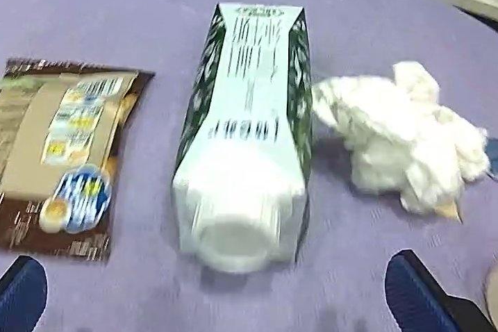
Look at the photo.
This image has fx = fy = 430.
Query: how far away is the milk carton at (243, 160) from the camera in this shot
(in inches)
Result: 5.5 in.
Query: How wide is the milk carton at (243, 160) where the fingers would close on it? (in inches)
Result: 1.8 in.
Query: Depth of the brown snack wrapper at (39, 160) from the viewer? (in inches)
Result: 7.6 in.
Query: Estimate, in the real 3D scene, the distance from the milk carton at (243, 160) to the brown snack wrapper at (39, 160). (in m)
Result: 0.108 m.
